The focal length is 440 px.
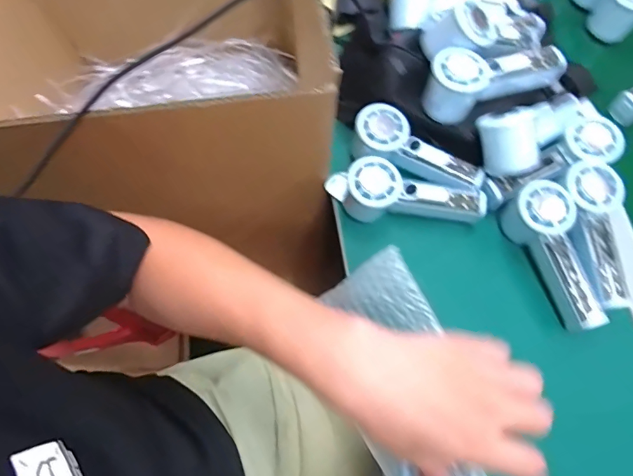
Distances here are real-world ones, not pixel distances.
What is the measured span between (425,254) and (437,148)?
12.7 centimetres

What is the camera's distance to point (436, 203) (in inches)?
19.01

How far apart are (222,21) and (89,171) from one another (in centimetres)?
44.5

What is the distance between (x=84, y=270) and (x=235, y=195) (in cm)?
26.8

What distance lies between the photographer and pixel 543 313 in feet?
2.02

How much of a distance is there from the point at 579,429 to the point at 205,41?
813 mm

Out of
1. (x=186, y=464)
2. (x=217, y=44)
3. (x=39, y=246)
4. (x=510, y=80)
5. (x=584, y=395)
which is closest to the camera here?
(x=39, y=246)

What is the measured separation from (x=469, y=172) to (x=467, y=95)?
85mm

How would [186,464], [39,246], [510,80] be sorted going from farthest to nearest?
[510,80], [186,464], [39,246]

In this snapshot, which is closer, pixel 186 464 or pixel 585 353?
pixel 186 464

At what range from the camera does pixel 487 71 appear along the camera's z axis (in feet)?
1.51

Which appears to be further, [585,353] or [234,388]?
[585,353]

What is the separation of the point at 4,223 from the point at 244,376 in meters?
0.33

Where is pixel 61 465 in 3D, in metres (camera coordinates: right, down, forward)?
(-0.129, 0.115, 0.222)

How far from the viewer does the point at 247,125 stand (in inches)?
17.74

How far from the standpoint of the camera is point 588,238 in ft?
1.53

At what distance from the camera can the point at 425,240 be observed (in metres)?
0.52

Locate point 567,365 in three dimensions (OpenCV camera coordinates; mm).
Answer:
(336, 171, 587)

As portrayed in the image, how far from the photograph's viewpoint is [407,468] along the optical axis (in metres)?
0.34

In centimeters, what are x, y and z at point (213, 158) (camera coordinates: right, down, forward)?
(-11.2, -8.6, 47.3)

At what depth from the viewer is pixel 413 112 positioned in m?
0.51

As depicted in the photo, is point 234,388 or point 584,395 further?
point 584,395

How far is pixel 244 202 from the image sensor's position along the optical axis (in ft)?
1.75
